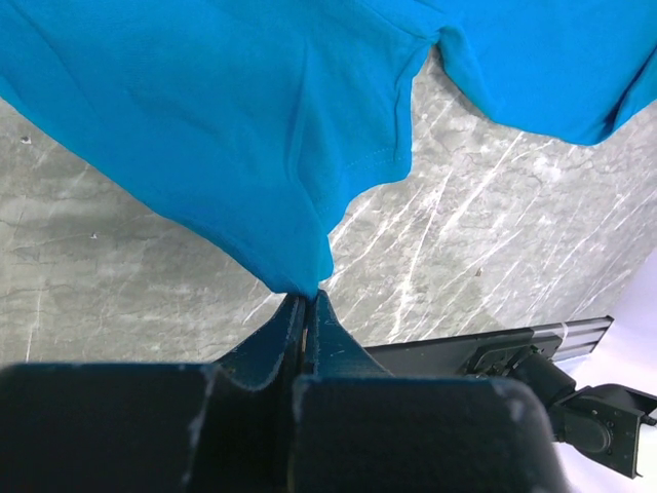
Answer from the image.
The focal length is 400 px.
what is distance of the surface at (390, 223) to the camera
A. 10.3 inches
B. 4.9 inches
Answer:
A
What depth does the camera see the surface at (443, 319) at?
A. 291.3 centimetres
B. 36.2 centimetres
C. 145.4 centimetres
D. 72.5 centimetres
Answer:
B
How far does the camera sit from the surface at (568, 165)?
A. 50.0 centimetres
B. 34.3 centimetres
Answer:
B
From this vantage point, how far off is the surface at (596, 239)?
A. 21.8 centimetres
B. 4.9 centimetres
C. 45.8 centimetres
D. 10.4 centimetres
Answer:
C
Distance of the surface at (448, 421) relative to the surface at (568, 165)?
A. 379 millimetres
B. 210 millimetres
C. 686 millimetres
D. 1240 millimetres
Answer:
A
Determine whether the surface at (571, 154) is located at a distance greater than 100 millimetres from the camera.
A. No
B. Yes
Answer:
B
